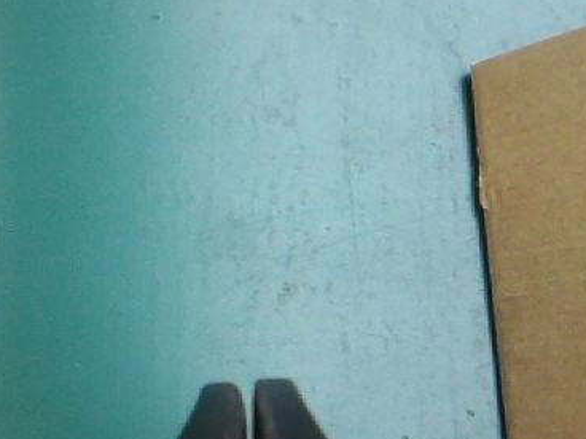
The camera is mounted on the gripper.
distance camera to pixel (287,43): 14.7 in.
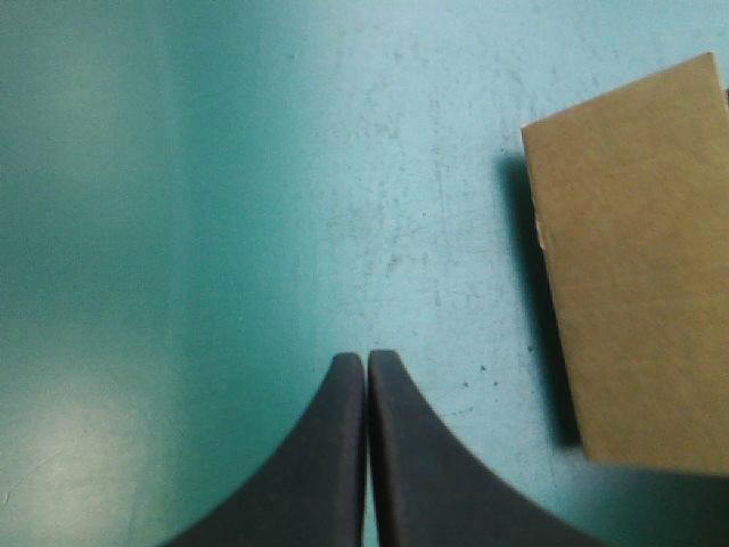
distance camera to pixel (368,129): 13.5 in.
